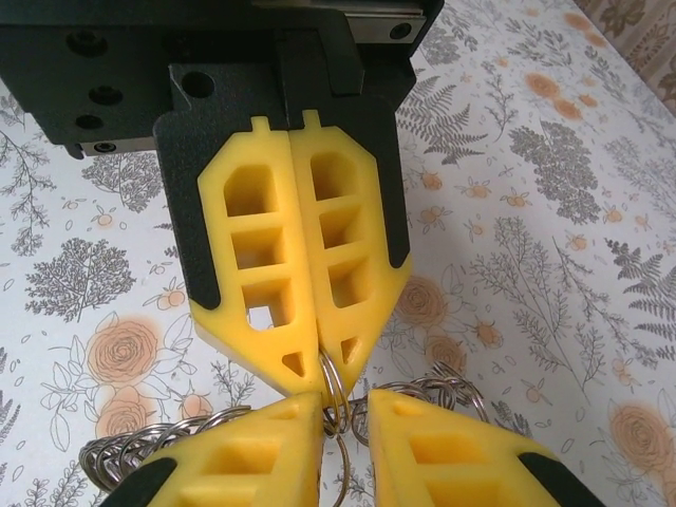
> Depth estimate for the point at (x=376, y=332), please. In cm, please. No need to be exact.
10
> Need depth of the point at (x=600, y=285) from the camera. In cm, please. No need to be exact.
33
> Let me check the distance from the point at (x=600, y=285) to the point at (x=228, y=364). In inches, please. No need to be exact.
12
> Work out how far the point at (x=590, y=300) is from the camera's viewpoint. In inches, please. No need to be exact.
13
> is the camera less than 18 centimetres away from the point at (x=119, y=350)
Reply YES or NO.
NO.
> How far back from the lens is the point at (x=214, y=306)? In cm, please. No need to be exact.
8
